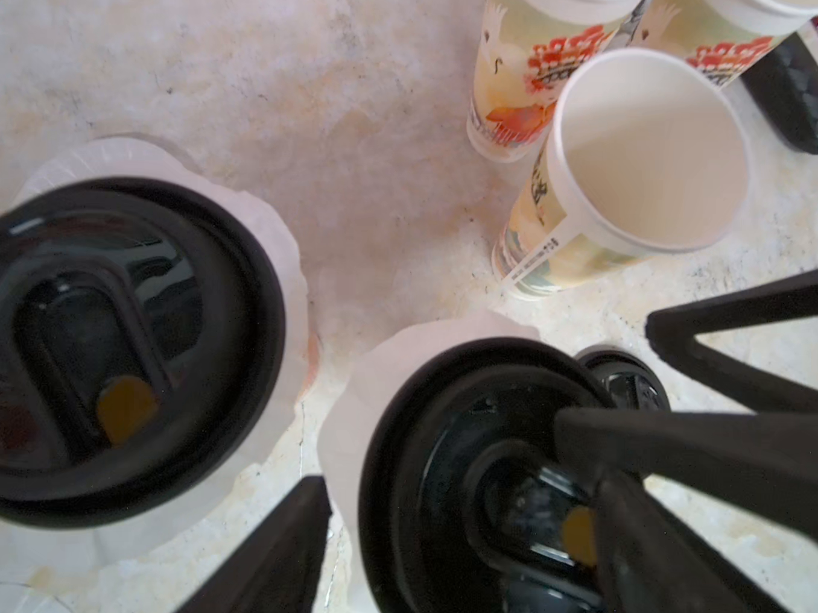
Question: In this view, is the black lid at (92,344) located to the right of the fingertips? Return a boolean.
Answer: false

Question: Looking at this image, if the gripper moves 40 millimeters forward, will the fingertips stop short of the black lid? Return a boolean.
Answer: false

